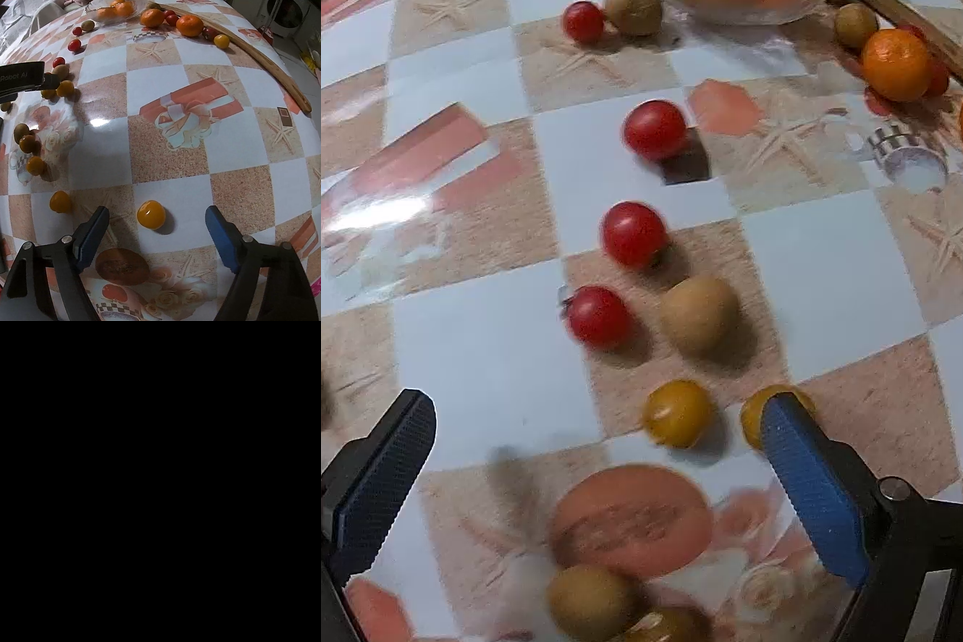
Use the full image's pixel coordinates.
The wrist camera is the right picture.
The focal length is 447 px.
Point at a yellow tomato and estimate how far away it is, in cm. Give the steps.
Position in the image: (677, 412)
Edge pixels: (649, 437), (710, 392)
Size in pixels = sqrt((710 - 649)^2 + (437 - 392)^2) = 76 px
Real size: about 2.2 cm
Depth = focal length * real size / size in pixels = 447 * 2.2 / 76 = 12.9 cm
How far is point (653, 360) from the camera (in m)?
0.14
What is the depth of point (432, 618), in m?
0.12
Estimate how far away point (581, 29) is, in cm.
17.9
